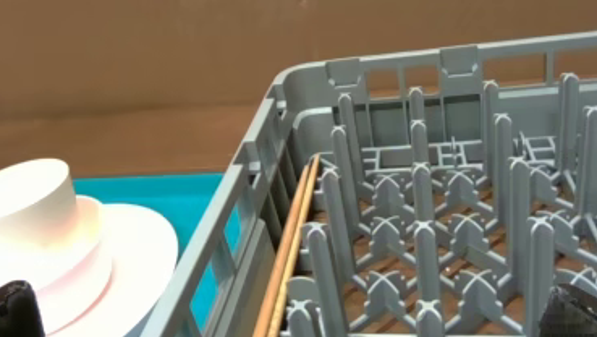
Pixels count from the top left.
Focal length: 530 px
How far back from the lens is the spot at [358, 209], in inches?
15.7

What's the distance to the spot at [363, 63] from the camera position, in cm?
43.9

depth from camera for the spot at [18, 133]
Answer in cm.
73.4

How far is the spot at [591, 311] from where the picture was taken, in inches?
3.3

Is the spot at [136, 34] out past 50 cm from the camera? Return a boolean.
True

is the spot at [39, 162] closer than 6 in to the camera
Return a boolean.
False

